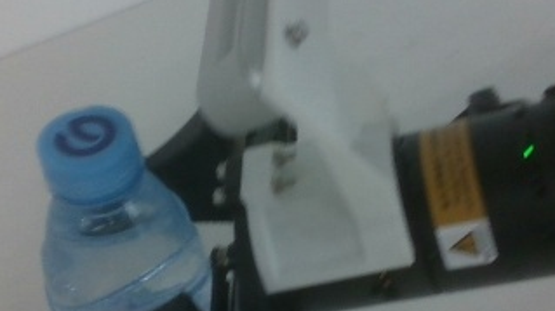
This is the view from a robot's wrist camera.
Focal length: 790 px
**Depth to the bottle at (120, 296), please. Measure in mm.**
267 mm

**I need to know which of the spot at pixel (126, 171) and the spot at pixel (399, 72) is farther from the camera.**
the spot at pixel (399, 72)

**Given the spot at pixel (369, 52) and the spot at pixel (468, 136), return the one closer to the camera.**
the spot at pixel (468, 136)

**Can you tell if the spot at pixel (319, 52) is more than 100 mm away from the camera?**
yep

**I'd like the distance from the camera to the spot at pixel (305, 44). Measure in mm.**
218 mm

**Distance of the spot at pixel (338, 197) from camera < 500 mm?**
yep

